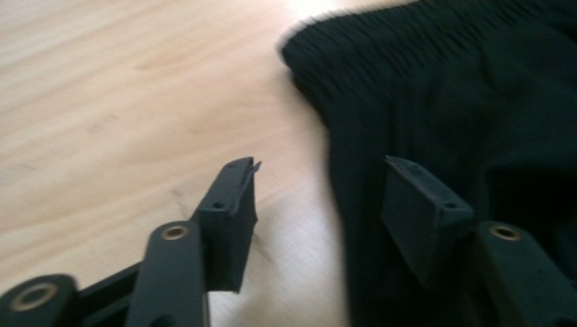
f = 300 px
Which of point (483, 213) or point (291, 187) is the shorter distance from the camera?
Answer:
Looks like point (483, 213).
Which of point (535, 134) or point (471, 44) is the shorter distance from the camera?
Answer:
Looks like point (535, 134).
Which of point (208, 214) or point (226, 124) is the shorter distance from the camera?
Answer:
Looks like point (208, 214).
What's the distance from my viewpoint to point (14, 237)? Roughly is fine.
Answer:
I'd estimate 0.12 m.
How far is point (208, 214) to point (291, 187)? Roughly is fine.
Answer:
Close to 0.06 m.
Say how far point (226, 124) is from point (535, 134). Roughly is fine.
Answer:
I get 0.12 m.
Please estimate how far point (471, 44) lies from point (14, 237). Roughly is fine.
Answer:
I get 0.22 m.
